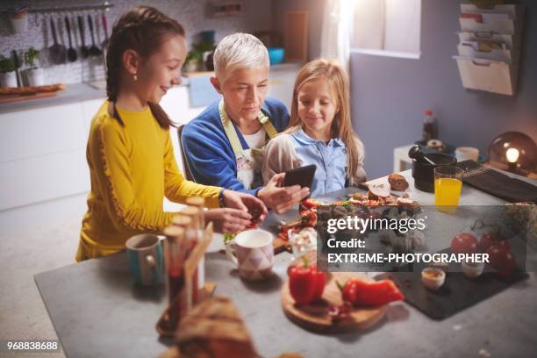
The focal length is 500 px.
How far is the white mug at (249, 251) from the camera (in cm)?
124.3
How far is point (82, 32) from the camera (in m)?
3.871
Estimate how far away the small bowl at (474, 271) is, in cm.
122.1
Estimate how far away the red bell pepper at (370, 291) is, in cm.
110.4
